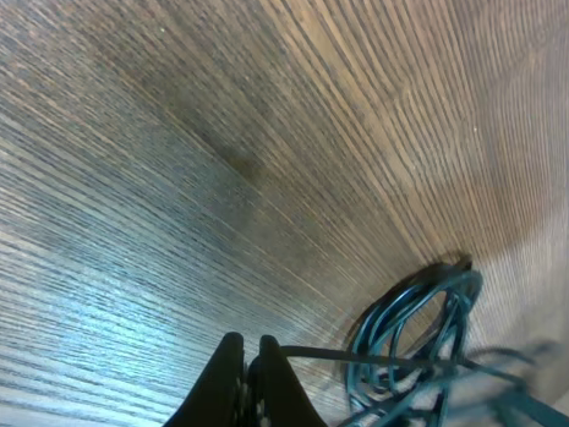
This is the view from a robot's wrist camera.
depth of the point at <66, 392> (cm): 13.4
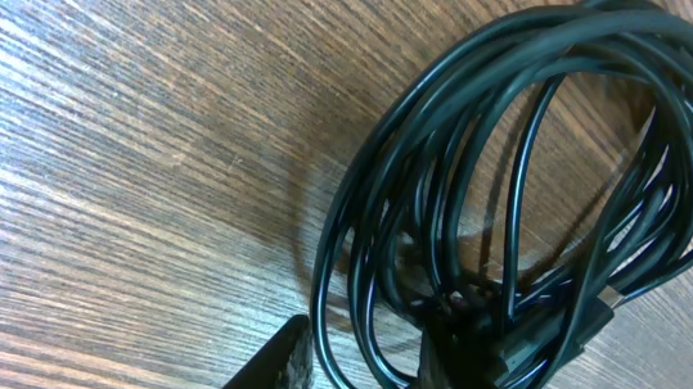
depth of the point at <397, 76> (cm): 9.7
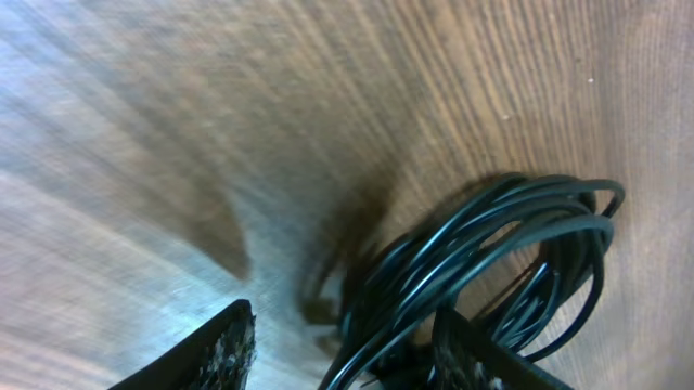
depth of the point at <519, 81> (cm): 10.4
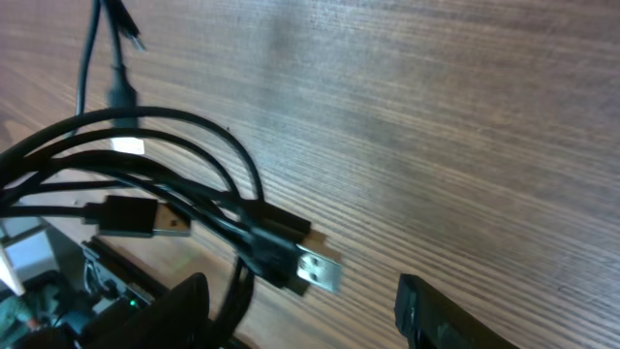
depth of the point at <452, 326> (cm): 6.4
